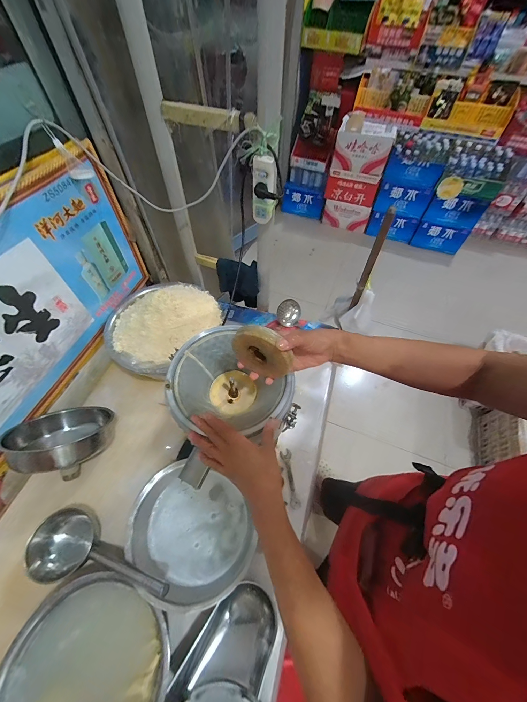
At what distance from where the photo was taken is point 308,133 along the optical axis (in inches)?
77.67

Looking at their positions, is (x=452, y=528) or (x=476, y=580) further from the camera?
(x=452, y=528)

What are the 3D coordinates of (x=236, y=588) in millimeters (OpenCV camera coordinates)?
(-63, 557, 623)

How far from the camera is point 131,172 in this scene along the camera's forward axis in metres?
0.834

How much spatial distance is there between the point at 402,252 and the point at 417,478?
7.450ft

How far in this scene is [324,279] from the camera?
2.199 metres

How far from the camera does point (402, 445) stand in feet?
4.464

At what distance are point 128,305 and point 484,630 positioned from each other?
113.3cm

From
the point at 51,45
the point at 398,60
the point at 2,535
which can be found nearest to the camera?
the point at 51,45

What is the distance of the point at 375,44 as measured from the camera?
72.61 inches

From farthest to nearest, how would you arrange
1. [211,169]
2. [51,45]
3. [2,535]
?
[211,169] > [2,535] > [51,45]

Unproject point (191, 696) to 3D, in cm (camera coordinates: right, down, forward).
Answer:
(-14.1, 67.8, 52.2)

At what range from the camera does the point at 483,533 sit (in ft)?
0.760

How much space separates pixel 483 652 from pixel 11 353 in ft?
3.214

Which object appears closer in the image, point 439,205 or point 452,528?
point 452,528

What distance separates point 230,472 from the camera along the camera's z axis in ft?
1.332

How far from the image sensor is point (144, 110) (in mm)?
735

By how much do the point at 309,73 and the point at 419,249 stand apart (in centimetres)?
153.5

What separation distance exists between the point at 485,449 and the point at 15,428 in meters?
1.882

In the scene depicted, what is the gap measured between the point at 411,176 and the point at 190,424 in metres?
2.389

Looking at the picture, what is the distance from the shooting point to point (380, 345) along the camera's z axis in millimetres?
419

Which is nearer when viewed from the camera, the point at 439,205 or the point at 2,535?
the point at 2,535

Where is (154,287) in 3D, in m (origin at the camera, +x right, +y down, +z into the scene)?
(-0.428, -0.249, 1.047)
